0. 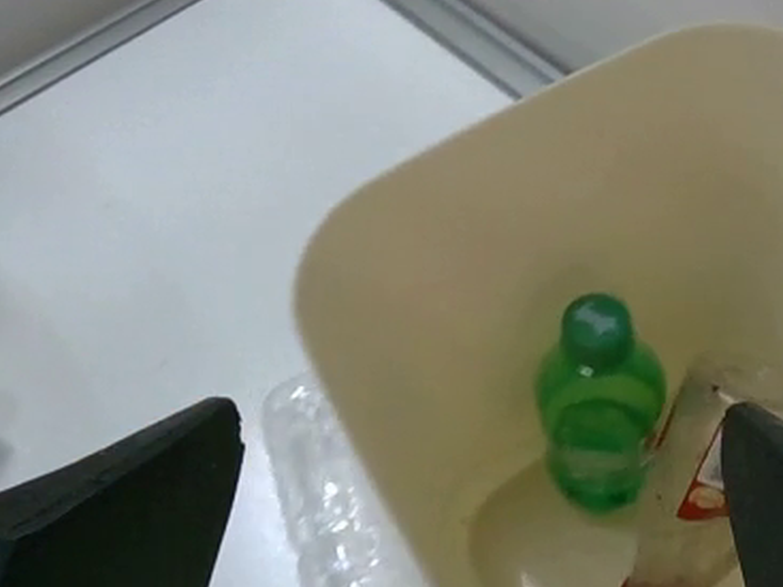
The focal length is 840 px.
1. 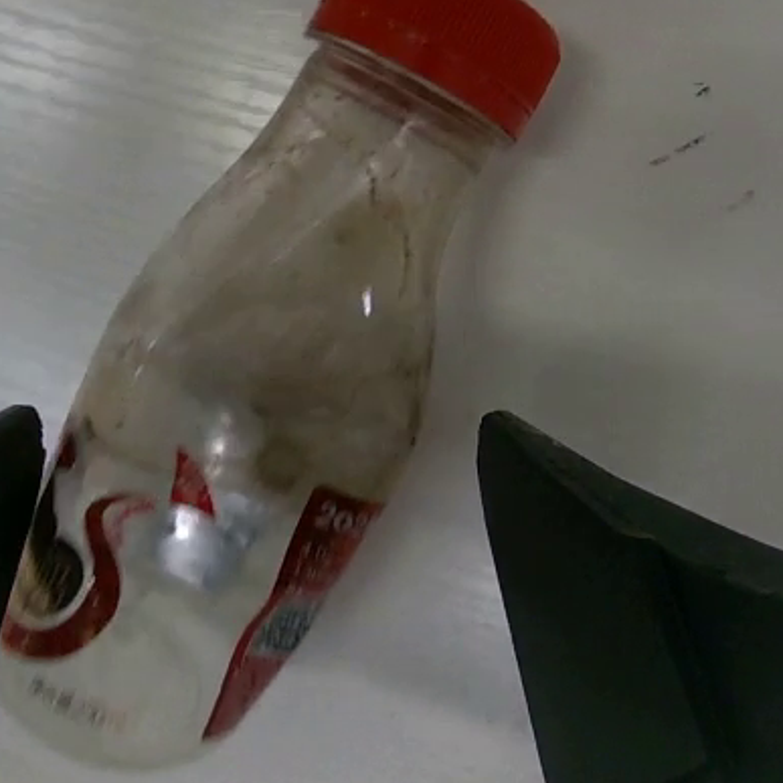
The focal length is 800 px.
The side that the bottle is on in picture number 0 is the right.
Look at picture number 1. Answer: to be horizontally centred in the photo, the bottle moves right.
